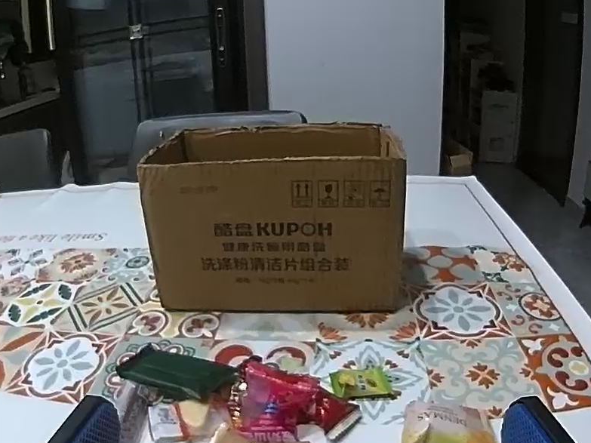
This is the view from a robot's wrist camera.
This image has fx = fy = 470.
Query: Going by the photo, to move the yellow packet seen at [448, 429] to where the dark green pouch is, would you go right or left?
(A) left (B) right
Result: (A) left
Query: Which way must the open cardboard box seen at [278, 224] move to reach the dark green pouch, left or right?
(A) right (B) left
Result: (B) left
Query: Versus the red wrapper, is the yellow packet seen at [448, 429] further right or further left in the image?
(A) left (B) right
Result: (B) right
